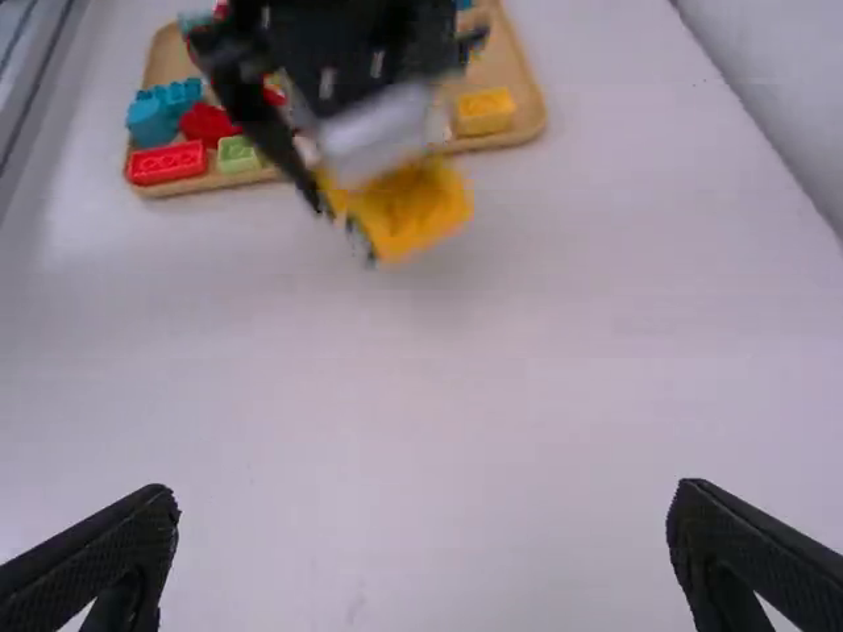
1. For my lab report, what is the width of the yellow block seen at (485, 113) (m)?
0.055
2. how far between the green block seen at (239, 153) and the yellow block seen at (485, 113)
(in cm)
21.2
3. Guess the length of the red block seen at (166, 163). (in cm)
7.0
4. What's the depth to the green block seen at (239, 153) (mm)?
437
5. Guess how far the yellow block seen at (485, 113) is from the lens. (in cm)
44.0
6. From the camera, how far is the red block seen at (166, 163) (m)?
0.448
